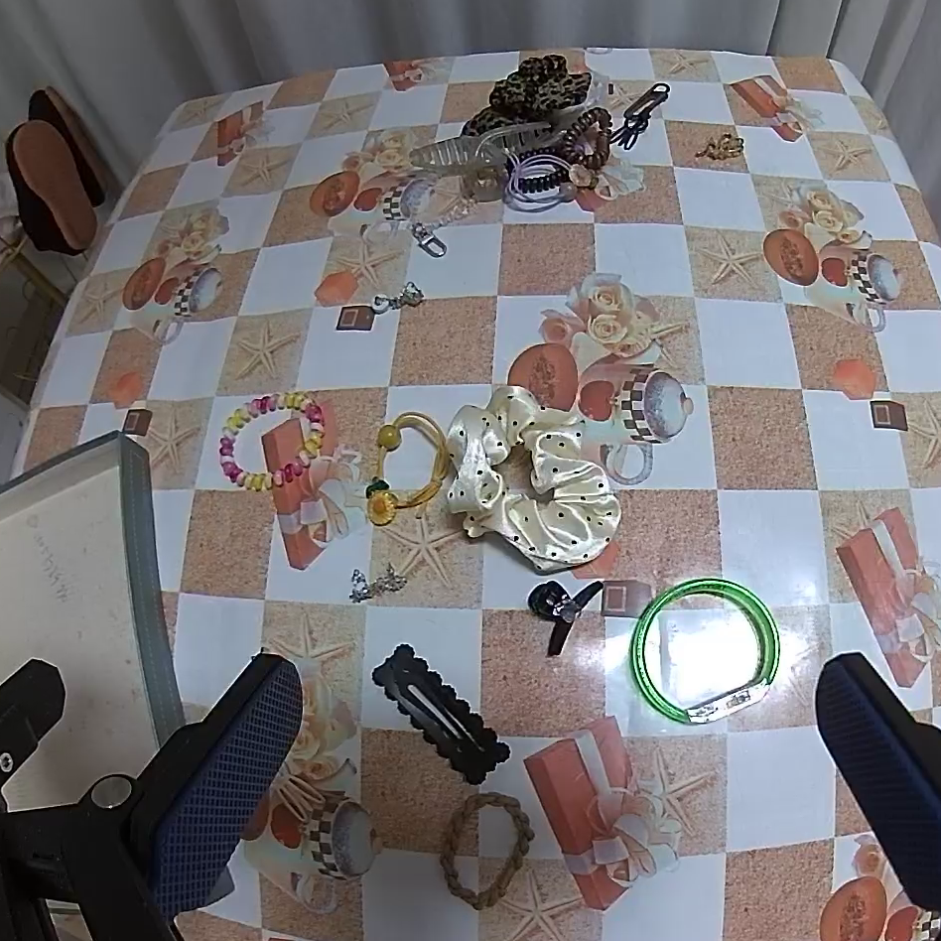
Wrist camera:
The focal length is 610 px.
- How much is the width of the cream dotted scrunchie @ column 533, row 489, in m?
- 0.070 meters
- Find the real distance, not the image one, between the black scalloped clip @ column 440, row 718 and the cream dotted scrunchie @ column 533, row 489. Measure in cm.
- 13.1 centimeters
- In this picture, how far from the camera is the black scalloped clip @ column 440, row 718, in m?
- 0.296 meters
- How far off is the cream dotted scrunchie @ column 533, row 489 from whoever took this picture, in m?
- 0.329 meters
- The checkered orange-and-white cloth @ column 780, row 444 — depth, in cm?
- 34.7 centimeters
